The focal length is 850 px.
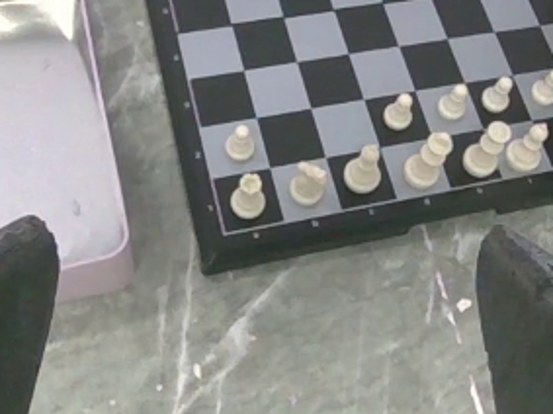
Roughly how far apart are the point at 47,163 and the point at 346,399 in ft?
0.665

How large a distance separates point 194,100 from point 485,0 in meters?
0.197

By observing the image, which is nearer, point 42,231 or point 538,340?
point 538,340

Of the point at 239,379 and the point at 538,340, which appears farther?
the point at 239,379

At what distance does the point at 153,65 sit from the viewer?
19.53 inches

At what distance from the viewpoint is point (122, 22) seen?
1.663ft

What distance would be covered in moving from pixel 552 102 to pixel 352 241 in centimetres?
15.1

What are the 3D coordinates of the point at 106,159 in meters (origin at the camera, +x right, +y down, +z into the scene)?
(-0.093, -0.027, 0.468)

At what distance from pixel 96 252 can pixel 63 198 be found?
0.121 ft

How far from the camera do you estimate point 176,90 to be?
1.555 ft

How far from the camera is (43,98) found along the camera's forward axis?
48.0 cm

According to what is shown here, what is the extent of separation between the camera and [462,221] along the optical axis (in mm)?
476

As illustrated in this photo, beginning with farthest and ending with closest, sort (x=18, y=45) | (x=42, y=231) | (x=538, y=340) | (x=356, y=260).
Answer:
(x=18, y=45), (x=356, y=260), (x=42, y=231), (x=538, y=340)

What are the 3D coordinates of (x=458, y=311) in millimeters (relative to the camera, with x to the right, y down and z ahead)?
(98, 55, 455)

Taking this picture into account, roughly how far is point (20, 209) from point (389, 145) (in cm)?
20.3

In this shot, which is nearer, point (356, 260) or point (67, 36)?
point (356, 260)

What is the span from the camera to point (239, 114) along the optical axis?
1.544 ft

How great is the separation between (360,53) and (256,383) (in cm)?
19.9

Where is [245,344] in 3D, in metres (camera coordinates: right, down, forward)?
(-0.015, 0.069, 0.437)

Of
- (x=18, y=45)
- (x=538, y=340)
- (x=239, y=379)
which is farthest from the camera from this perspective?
(x=18, y=45)

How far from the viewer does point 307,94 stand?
18.90 inches

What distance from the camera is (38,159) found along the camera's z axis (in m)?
0.464

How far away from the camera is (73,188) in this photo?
0.459 m
